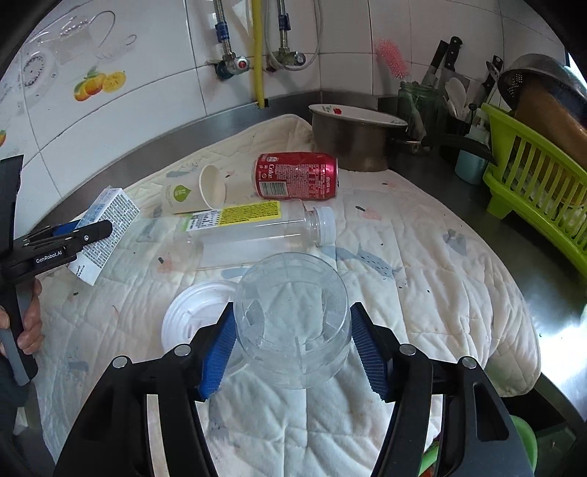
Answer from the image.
Prompt: distance camera the surface at <381, 90>
Response: 15.9 inches.

Prompt: Which is closer to where the photo was taken from, the surface at <392, 154> or the surface at <286, 327>?
Response: The surface at <286, 327>.

Prompt: Which is at less depth: the surface at <220, 224> or the surface at <255, 436>?
Response: The surface at <255, 436>.

Prompt: Need depth of the surface at <462, 164> from the camera.
Response: 13.6 inches.

Prompt: 6 inches — is the surface at <100, 293> closer than that to the camera? Yes or no?
Response: No.

Prompt: Not the pixel distance, the real one: how far is the surface at <100, 293> from the surface at <462, 164>?
Response: 26.5 inches.

